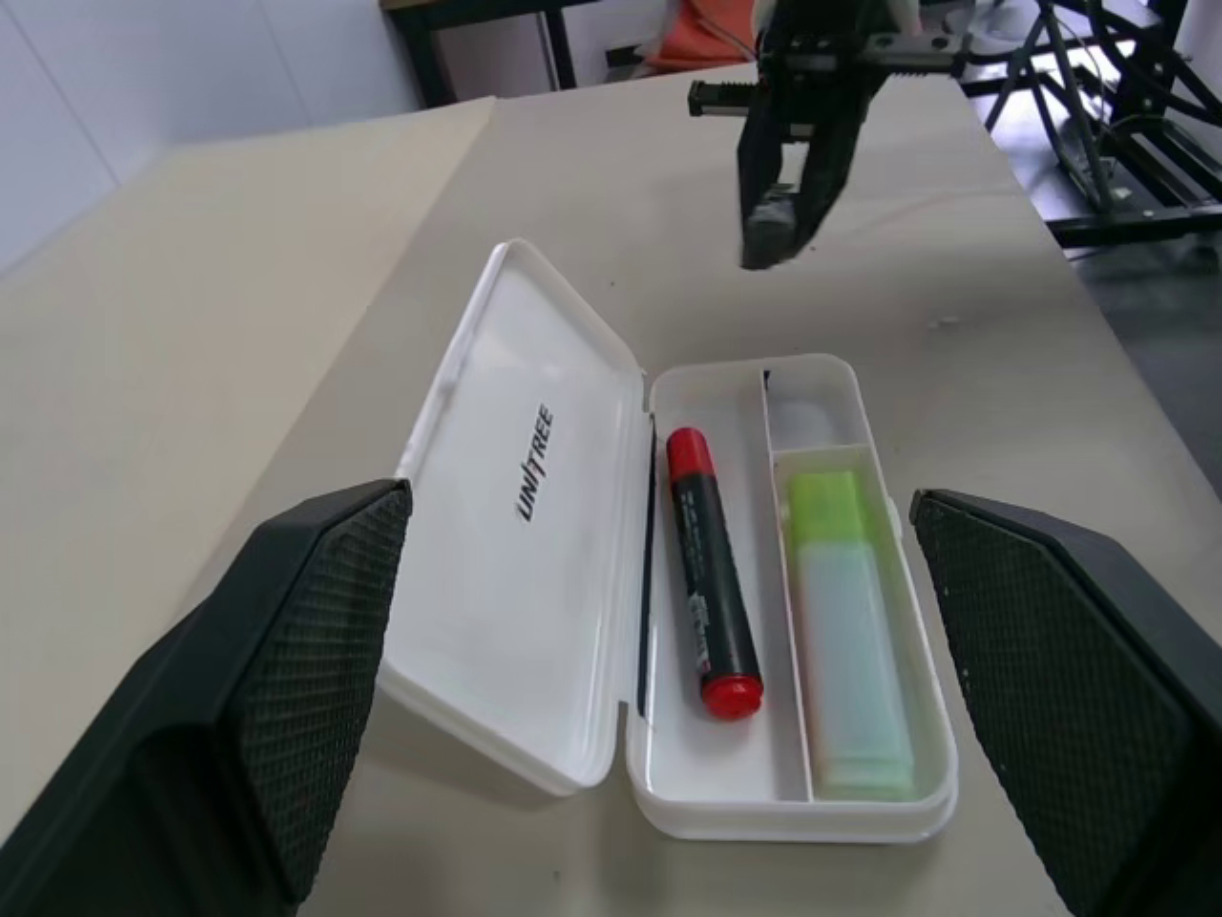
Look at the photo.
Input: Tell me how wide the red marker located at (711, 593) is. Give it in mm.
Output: Somewhere near 17 millimetres.
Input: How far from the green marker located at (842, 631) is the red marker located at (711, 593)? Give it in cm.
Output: My estimate is 4 centimetres.
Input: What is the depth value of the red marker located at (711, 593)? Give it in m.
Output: It's 0.24 metres away.
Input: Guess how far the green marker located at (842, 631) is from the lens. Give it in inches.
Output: Estimated at 9 inches.
